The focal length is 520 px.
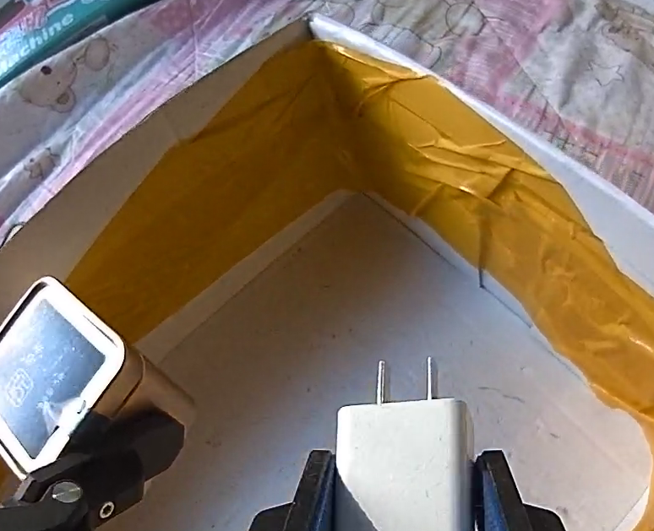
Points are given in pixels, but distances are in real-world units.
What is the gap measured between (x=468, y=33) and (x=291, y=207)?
0.689 ft

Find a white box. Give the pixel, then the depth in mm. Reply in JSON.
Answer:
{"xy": [647, 241], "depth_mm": 125}

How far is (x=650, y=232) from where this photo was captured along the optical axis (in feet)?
0.40

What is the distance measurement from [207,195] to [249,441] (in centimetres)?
11.6

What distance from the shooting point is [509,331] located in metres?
0.24

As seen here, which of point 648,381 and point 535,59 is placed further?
point 535,59

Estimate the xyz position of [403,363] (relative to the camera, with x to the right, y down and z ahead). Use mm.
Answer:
(36, 46, 239)

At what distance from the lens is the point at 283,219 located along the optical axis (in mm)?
271

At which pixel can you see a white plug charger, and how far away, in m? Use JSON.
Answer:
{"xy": [404, 490], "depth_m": 0.100}

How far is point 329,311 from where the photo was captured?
26.2cm

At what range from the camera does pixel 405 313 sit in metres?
0.25

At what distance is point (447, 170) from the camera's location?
19.5 cm

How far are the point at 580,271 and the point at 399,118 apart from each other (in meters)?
0.09

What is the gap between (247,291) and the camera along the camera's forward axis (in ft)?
0.92

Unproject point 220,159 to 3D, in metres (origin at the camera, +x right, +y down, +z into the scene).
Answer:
(-0.046, -0.046, 0.220)

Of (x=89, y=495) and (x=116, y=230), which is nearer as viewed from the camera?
(x=89, y=495)

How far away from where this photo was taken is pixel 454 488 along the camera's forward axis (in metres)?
0.10

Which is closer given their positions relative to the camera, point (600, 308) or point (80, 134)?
point (600, 308)

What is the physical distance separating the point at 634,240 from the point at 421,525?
9.9cm
